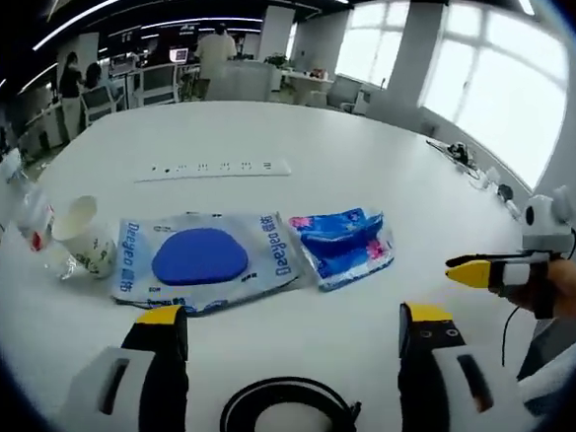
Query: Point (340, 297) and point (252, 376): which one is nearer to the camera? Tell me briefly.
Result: Should be point (252, 376).
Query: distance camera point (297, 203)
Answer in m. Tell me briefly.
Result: The camera is 0.33 m from point (297, 203).
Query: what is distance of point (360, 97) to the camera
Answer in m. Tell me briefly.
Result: 2.47 m or so.
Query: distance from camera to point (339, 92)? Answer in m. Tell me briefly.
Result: It's roughly 2.49 m from the lens.
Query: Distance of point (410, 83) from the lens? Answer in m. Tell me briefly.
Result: Roughly 1.95 m from the viewpoint.
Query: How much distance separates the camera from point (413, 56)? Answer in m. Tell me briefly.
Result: About 1.73 m from the camera.
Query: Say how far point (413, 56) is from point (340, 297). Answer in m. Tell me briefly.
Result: They're about 3.09 m apart.
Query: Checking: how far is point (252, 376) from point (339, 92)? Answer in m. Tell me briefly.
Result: About 3.10 m apart.
